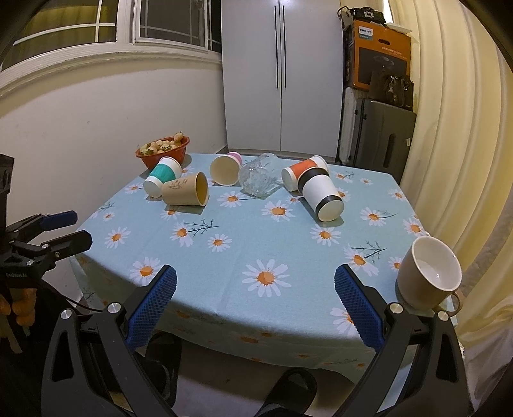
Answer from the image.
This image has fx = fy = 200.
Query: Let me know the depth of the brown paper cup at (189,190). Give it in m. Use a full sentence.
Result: Looking through the camera, the brown paper cup at (189,190) is about 0.367 meters away.
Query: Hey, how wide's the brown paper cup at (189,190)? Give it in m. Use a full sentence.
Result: The brown paper cup at (189,190) measures 0.059 meters across.
